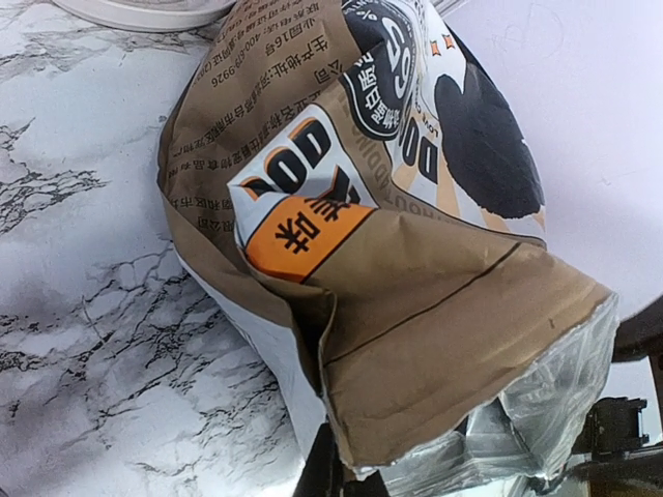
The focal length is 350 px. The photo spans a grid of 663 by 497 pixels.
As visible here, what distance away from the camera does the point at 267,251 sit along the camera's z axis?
0.093m

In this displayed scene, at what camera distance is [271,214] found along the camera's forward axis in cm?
9.3

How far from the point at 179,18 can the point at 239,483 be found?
0.277 m

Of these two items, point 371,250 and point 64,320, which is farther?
point 64,320

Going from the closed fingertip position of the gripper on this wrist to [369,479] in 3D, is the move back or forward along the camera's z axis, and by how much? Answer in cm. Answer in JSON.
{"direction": "back", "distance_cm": 3.0}

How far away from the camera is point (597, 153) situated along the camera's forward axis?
0.468 m

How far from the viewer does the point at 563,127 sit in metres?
0.498

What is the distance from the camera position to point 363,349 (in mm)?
79

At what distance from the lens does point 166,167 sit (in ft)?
0.537

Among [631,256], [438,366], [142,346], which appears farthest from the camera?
[631,256]

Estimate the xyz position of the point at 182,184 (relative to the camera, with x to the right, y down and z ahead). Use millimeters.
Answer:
(-76, -34, 157)

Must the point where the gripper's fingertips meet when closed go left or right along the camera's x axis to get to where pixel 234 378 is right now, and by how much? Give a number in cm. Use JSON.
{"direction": "left", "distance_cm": 5.3}

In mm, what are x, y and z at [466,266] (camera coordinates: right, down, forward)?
(30, 3, 78)

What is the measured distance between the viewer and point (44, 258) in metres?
0.117

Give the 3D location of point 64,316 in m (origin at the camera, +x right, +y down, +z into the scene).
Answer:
(-0.118, 0.026, 0.118)

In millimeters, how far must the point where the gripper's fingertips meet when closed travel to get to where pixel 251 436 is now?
87

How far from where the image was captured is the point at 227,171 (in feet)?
0.499

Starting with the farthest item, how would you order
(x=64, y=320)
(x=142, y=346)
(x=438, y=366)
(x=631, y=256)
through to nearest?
(x=631, y=256)
(x=142, y=346)
(x=64, y=320)
(x=438, y=366)

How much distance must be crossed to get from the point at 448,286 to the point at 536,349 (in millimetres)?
25

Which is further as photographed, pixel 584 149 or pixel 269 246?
pixel 584 149

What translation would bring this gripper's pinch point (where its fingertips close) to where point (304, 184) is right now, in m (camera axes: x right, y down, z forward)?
(-0.012, -0.076, 0.018)

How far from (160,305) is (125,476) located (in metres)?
0.082

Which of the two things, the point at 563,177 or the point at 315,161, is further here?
the point at 563,177

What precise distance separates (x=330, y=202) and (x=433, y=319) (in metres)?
0.039

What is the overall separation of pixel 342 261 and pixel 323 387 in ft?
0.103

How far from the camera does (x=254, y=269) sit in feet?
0.316
